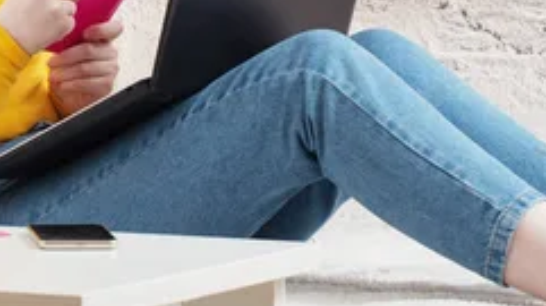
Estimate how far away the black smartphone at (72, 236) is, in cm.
325.4
